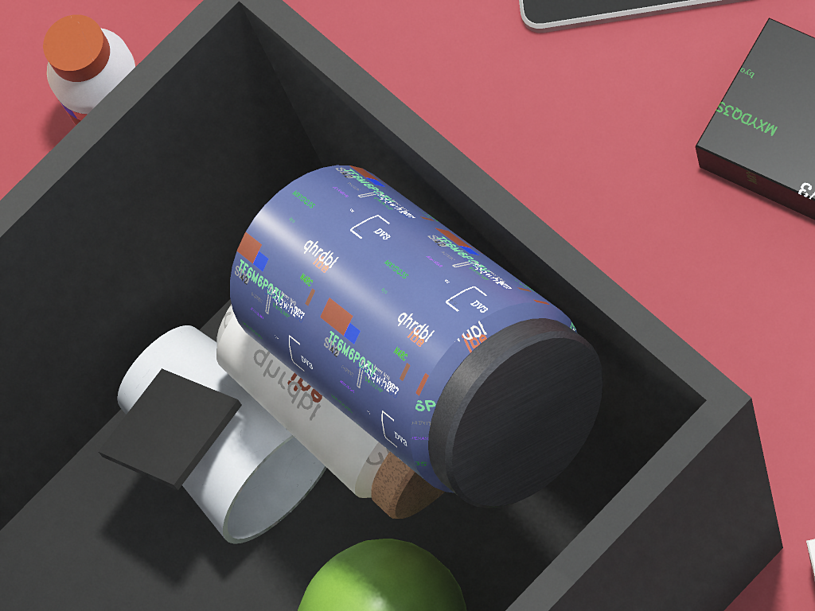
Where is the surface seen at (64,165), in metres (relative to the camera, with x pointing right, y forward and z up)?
(-0.147, 1.296, 0.060)

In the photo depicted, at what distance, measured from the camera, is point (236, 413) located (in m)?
1.401

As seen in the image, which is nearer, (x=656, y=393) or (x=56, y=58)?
(x=656, y=393)

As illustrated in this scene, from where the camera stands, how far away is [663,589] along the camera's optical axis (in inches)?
51.18

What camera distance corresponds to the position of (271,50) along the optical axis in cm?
134.3

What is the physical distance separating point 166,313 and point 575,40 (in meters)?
0.250

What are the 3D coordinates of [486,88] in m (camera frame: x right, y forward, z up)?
(0.040, 1.518, 0.109)

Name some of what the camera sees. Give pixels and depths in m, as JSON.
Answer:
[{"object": "jar", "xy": [416, 336], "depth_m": 1.202}]

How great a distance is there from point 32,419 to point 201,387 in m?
0.087

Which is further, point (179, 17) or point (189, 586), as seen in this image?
point (179, 17)

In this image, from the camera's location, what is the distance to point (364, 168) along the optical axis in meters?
1.394

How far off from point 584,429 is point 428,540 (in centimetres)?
22.1

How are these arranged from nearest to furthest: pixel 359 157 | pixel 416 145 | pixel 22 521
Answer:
pixel 416 145, pixel 359 157, pixel 22 521

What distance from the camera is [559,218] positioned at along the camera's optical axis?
4.879 feet

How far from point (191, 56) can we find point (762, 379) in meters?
0.326

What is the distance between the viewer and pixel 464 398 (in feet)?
3.879

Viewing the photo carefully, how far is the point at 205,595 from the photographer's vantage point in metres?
1.448

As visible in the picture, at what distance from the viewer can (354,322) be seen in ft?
4.015
